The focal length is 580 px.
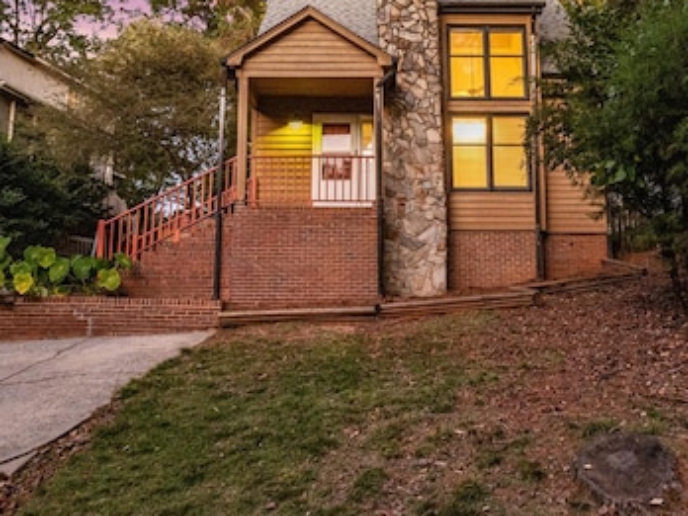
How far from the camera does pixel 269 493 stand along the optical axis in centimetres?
365

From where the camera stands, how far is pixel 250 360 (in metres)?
6.66

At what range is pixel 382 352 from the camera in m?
6.59

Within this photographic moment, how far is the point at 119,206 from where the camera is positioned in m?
19.3

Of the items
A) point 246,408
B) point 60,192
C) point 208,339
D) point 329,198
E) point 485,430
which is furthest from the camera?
point 60,192

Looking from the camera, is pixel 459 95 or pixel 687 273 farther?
pixel 459 95

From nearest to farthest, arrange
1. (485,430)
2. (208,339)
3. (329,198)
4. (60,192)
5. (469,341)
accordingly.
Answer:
(485,430)
(469,341)
(208,339)
(329,198)
(60,192)

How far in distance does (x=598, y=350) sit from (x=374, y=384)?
87.3 inches

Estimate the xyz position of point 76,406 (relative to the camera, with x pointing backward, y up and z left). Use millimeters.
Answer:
(-5579, -1353, 2406)

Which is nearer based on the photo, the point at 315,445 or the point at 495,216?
the point at 315,445

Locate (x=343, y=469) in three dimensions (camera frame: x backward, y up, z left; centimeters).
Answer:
(-382, -138, -1)

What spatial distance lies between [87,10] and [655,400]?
2564 centimetres

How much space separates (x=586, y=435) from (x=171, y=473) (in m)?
2.80

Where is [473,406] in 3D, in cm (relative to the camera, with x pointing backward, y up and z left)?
(-456, -119, -105)

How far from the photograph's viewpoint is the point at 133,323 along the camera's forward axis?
28.5 ft

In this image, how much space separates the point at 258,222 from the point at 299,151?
3.40 meters

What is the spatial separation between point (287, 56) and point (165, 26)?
775 centimetres

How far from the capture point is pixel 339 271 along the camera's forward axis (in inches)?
371

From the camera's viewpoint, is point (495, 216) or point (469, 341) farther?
point (495, 216)

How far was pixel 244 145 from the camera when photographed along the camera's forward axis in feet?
33.4

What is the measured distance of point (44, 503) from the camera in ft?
12.9

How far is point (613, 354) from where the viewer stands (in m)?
5.26

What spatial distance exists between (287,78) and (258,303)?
401 centimetres
